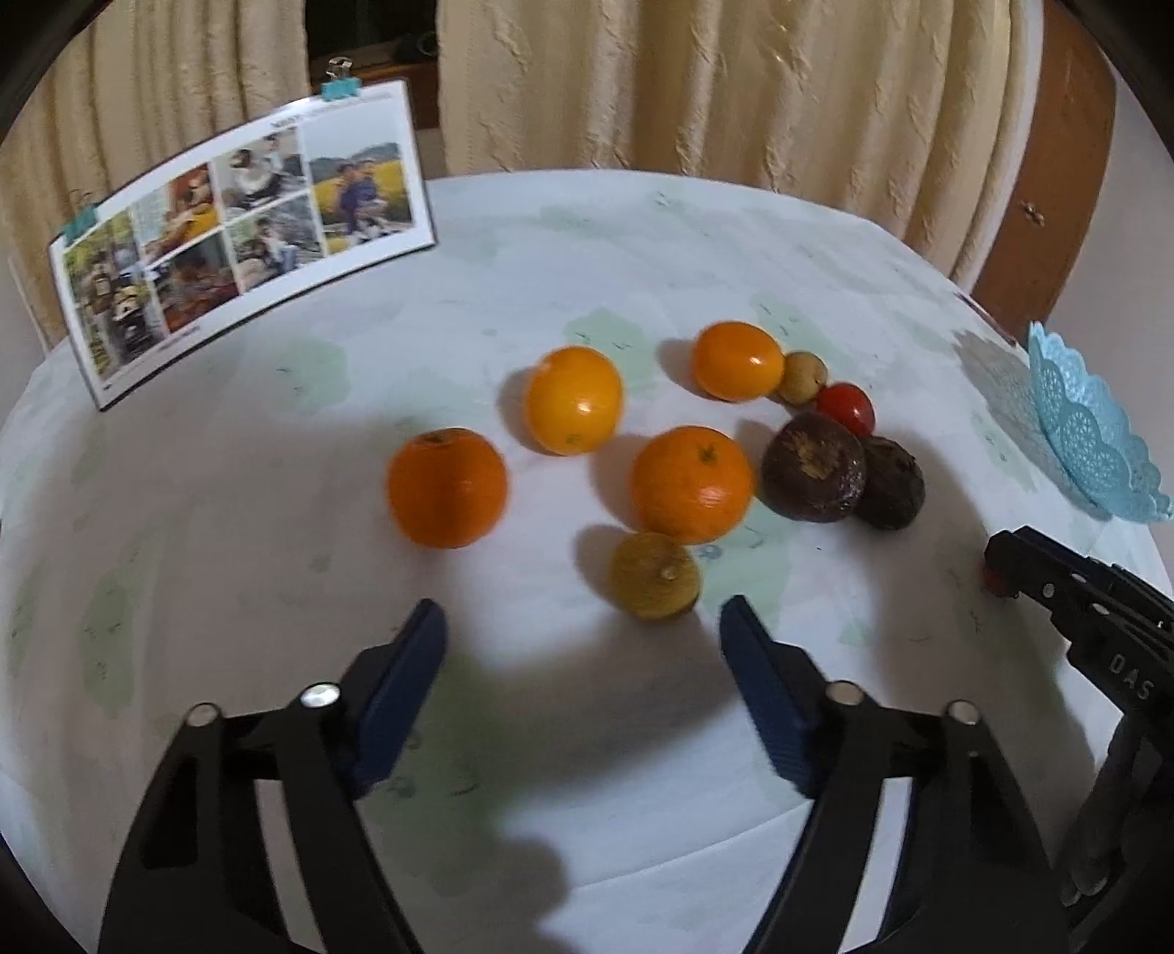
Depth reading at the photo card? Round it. 0.20 m from the camera.
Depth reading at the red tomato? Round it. 0.17 m from the camera.
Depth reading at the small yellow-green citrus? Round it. 0.12 m from the camera.
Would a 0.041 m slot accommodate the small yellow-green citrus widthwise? yes
